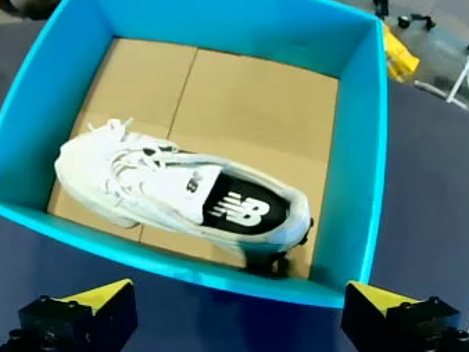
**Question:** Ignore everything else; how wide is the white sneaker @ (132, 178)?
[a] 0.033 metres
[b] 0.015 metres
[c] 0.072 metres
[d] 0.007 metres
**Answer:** c

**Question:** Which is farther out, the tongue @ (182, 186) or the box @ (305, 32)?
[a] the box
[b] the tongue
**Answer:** a

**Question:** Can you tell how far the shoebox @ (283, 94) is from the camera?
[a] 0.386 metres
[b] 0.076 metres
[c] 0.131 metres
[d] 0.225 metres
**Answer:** a

